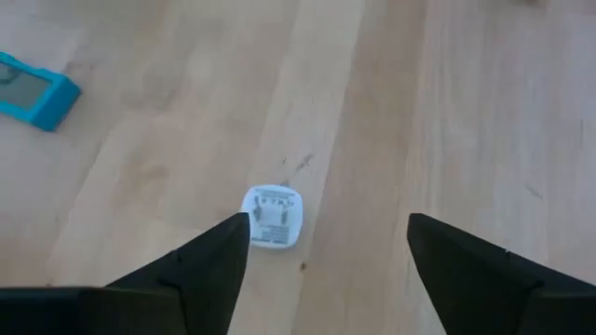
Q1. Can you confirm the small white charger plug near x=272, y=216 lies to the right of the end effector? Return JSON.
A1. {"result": false}

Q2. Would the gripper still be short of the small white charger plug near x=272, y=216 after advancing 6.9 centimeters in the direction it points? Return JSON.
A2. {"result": false}

